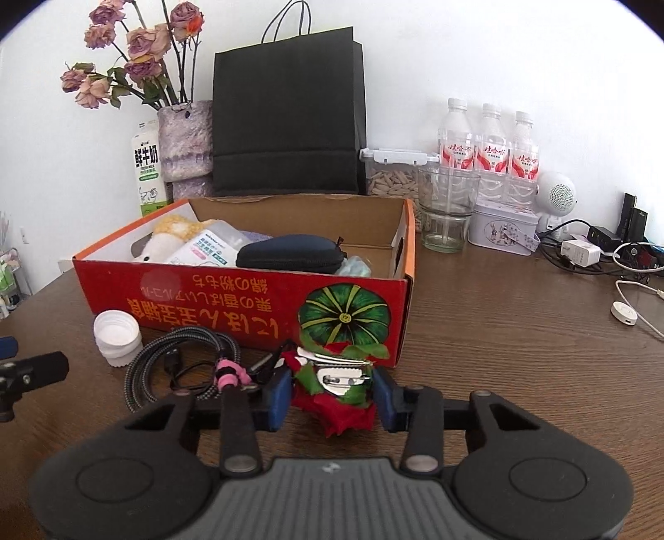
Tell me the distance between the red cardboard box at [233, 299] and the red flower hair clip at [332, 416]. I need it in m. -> About 0.117 m, straight-line.
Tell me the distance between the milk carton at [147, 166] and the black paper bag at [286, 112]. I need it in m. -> About 0.332 m, straight-line.
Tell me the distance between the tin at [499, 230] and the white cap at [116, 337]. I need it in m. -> About 0.478 m, straight-line.
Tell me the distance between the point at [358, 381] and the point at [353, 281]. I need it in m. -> About 0.067 m, straight-line.
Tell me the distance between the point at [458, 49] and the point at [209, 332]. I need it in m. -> About 0.580 m, straight-line.
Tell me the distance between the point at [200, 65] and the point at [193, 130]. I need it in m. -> About 0.195 m, straight-line.
